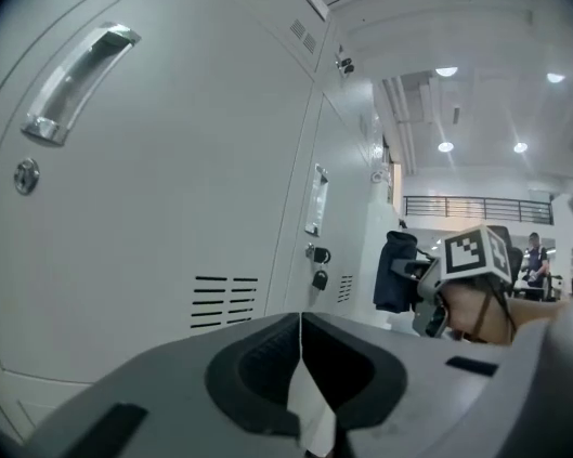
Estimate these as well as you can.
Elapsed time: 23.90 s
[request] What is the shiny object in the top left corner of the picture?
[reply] It is a shiny metal handle on a pale locker door.
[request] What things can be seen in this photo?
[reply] There are pale locker doors with handles, locks and vents, a dark gripper, a cube with a black and white marker, a railing, ceiling lights and a person in the background.
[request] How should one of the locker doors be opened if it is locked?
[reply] Turn the key, then pull the handle gently.
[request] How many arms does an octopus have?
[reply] An octopus has eight arms.
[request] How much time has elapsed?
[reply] 23.90 s
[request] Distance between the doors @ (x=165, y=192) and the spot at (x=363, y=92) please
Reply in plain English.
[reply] ~63.8 cm
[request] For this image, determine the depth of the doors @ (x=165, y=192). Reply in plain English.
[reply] It's roughly 10.5 cm from the lens.
